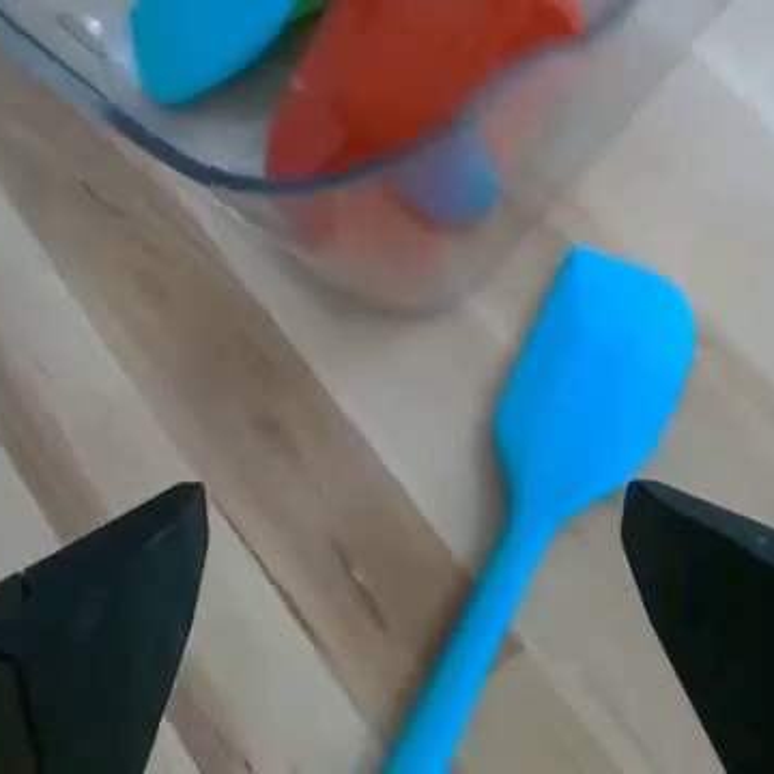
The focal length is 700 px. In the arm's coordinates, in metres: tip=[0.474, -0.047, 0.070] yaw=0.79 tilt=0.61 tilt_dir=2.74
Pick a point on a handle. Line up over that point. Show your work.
Handle: at (437, 723)
Where the gripper would land: (473, 515)
Error right in the image ~ -0.009 m
Error up in the image ~ -0.049 m
Image right, in the arm's axes = (cos(yaw), sin(yaw)) = (cos(0.79), sin(0.79)) = (0.704, 0.710)
Image up, in the arm's axes = (-sin(yaw), cos(yaw)) = (-0.710, 0.704)
Move = error right * image right + error up * image up = -0.009 * (0.704, 0.710) + (-0.049) * (-0.710, 0.704) = (0.028, -0.041) m
Goal = tip + move = (0.474, -0.047) + (0.028, -0.041) = (0.502, -0.088) m
Distance to move = sqrt(0.028**2 + (-0.041)**2) = 0.050 m
Lined up to begin with (within 0.02 m)? 0.050 >= 0.02, so no
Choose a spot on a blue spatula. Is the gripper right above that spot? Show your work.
Blue spatula: at (594, 385)
Where the gripper would land: (473, 515)
Error right in the image ~ 0.031 m
Error up in the image ~ 0.032 m
Image right, in the arm's axes = (cos(yaw), sin(yaw)) = (cos(0.79), sin(0.79)) = (0.704, 0.710)
Image up, in the arm's axes = (-sin(yaw), cos(yaw)) = (-0.710, 0.704)
Move = error right * image right + error up * image up = 0.031 * (0.704, 0.710) + 0.032 * (-0.710, 0.704) = (-0.001, 0.045) m
Goal = tip + move = (0.474, -0.047) + (-0.001, 0.045) = (0.473, -0.002) m
Distance to move = sqrt((-0.001)**2 + 0.045**2) = 0.045 m
Lined up (within 0.02 m)? 0.045 >= 0.02, so no
